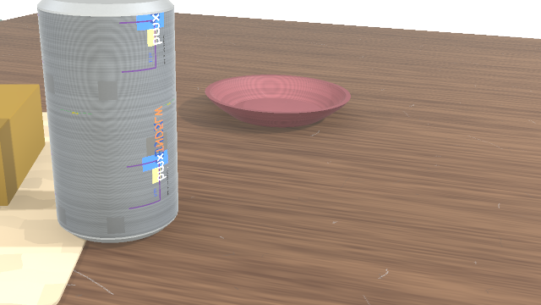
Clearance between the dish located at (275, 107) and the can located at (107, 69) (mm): 139
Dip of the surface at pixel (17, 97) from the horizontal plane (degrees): 0
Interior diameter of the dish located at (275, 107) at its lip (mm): 119
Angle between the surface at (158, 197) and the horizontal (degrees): 90
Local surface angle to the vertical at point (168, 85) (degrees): 0
